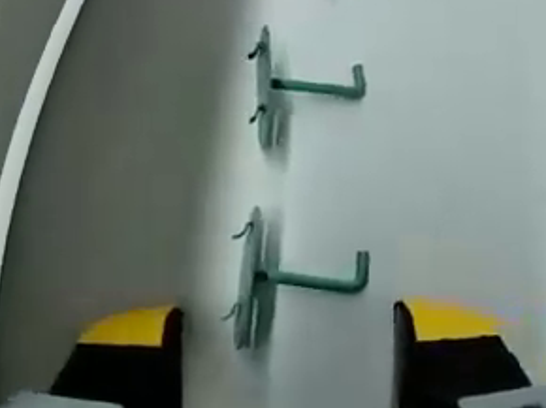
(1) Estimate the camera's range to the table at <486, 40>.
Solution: 0.152m
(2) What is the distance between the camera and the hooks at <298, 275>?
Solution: 0.134m
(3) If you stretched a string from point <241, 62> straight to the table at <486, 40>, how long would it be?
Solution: 0.113m
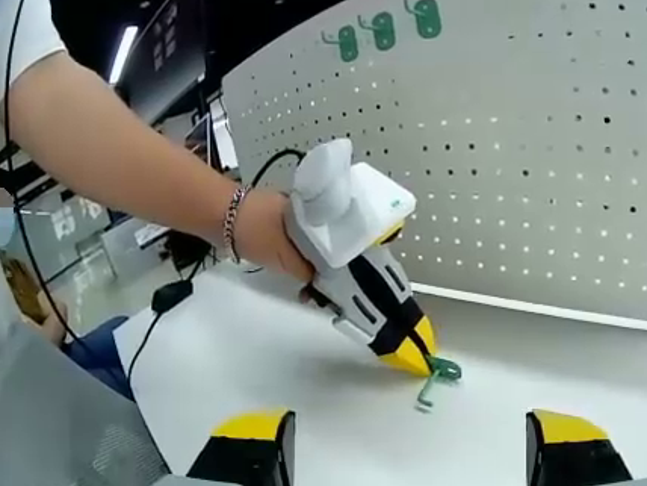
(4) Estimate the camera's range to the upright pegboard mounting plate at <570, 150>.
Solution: 0.202m
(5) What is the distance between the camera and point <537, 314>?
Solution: 0.279m
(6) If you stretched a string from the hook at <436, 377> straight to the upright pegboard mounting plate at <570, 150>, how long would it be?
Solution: 0.233m
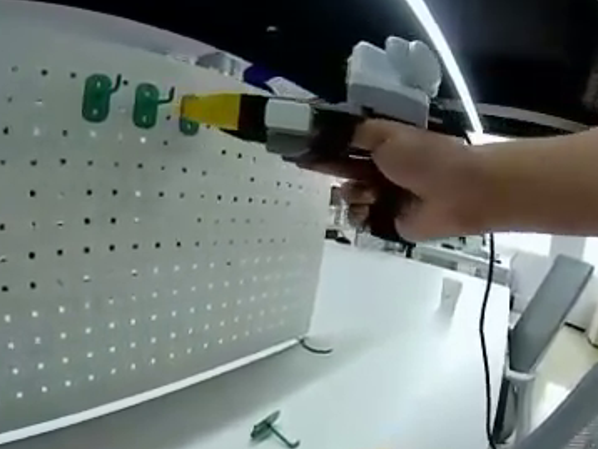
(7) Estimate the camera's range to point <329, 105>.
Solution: 0.247m
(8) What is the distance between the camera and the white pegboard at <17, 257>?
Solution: 0.214m
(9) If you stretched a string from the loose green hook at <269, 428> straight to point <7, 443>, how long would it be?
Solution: 0.274m
